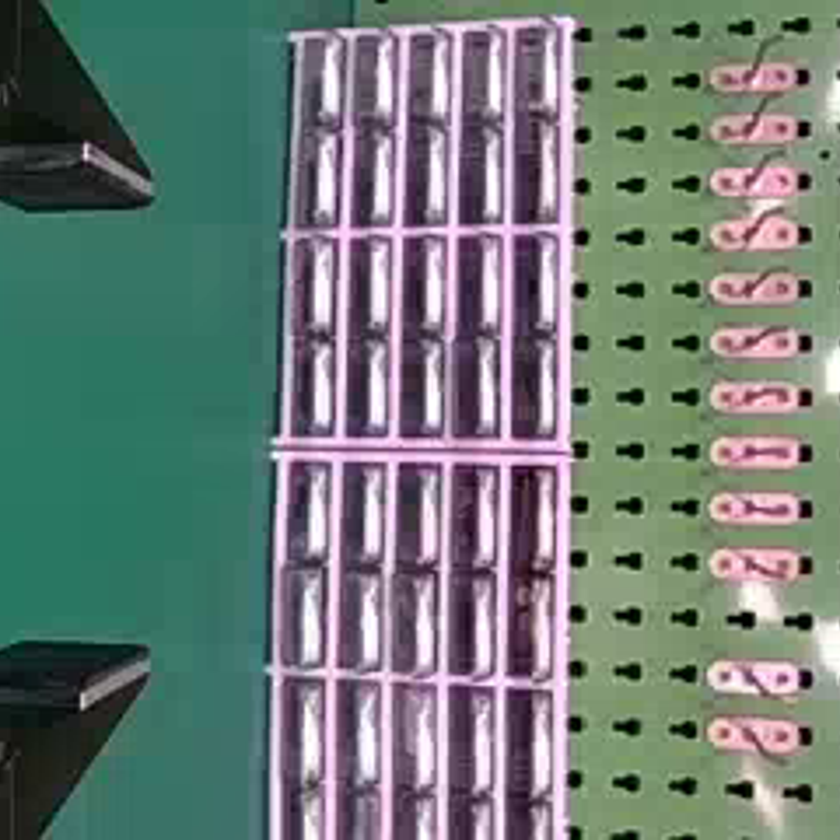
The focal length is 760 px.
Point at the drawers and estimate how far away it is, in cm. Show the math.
Pixel: (425, 456)
Opposite edges: (276, 426), (567, 430)
Size in the image = √((567 - 276)² + (430 - 426)²) = 291 px
Real size ≈ 21.9 cm
Depth = focal length × real size / size in the image = 760 × 21.9 / 291 = 57.2 cm
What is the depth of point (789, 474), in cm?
67.2
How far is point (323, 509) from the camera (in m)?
0.564
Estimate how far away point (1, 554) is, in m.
0.305
